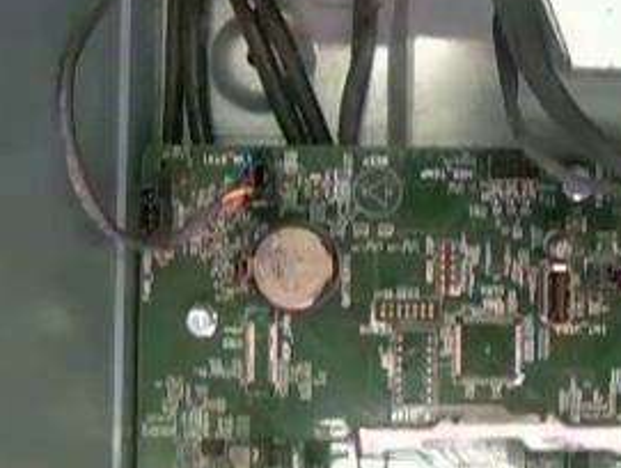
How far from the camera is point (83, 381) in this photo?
219 mm

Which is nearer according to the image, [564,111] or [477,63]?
[564,111]

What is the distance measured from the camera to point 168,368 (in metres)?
0.242

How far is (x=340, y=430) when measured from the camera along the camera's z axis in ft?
0.770

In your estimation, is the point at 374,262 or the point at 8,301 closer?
the point at 8,301

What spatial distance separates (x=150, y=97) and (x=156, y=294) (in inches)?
2.04

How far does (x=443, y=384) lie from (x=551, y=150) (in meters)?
0.065

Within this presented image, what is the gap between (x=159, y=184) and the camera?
0.236m

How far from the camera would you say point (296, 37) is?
248mm

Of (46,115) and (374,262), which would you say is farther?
(374,262)

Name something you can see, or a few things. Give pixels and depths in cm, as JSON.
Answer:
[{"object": "green motherboard", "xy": [496, 345], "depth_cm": 22.7}]

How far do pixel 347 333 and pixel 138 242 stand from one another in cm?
5.6

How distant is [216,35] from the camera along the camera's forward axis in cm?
25.1

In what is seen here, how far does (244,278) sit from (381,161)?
4.5 centimetres

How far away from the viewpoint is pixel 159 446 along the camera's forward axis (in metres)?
0.243

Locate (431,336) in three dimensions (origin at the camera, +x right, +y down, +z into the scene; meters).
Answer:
(0.031, 0.026, 0.230)

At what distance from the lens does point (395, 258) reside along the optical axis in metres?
0.231

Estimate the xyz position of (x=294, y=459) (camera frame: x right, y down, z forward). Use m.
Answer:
(-0.003, 0.057, 0.237)
